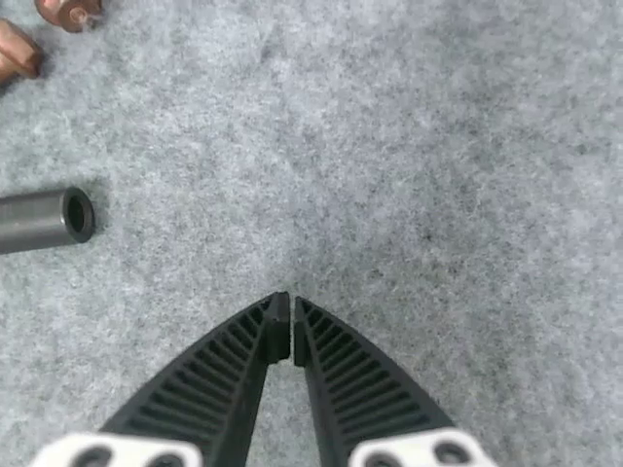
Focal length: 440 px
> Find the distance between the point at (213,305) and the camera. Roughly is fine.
Its depth is about 0.14 meters.
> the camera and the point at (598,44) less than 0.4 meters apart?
Yep
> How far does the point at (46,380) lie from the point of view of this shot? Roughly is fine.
About 0.14 meters from the camera.
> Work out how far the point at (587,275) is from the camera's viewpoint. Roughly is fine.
Approximately 0.14 meters.
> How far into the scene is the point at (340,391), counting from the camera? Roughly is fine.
Roughly 0.09 meters.
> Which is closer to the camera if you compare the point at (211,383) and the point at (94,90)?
That's the point at (211,383).
